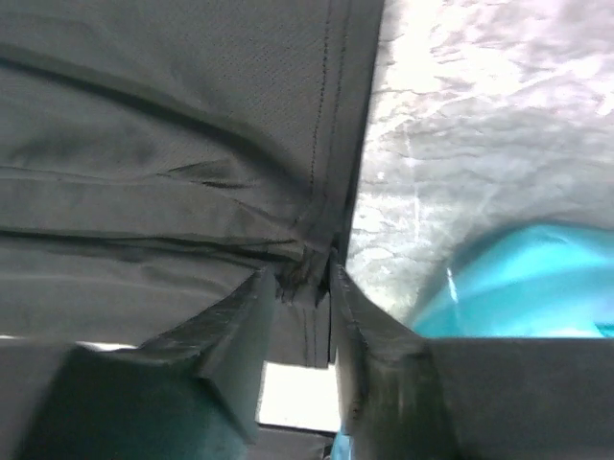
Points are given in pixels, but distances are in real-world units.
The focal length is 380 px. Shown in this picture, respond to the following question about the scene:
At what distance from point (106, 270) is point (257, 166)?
0.111 meters

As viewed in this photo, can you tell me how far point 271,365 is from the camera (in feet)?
0.886

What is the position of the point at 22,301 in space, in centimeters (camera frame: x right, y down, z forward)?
(-19.3, 4.9, 24.7)

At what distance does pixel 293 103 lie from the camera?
0.547ft

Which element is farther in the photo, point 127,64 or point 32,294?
point 32,294

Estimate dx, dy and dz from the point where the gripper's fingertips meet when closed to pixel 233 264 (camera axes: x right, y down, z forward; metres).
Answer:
(-0.039, 0.002, 0.056)

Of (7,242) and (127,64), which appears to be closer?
(127,64)

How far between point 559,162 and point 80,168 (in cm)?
22.9

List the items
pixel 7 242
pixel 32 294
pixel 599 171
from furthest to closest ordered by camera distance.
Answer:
pixel 32 294 > pixel 7 242 > pixel 599 171

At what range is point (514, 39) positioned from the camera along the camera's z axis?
14.7cm

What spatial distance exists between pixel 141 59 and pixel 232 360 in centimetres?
14.3

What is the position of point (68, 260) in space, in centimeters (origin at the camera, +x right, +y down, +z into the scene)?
(-14.0, 1.8, 21.3)

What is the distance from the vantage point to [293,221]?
189 mm

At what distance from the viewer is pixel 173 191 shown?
0.196 metres

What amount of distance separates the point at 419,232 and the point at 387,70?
3.31 inches

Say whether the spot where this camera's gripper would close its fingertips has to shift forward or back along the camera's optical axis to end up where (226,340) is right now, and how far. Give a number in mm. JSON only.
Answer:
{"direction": "back", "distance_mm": 71}

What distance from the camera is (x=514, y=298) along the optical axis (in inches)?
6.82

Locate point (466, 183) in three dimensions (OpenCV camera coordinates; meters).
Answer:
(0.074, -0.022, 0.182)

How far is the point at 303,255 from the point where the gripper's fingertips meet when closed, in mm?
53

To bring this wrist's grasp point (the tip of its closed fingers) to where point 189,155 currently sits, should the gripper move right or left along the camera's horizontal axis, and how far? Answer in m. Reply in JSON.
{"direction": "left", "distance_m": 0.053}

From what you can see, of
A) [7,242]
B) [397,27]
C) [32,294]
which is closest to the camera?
[397,27]

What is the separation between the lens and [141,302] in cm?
23.5

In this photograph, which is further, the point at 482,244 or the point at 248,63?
the point at 482,244

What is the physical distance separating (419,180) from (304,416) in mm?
219

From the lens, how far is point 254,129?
6.85 inches

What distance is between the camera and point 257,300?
10.7 cm

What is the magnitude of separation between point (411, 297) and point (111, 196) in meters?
0.178
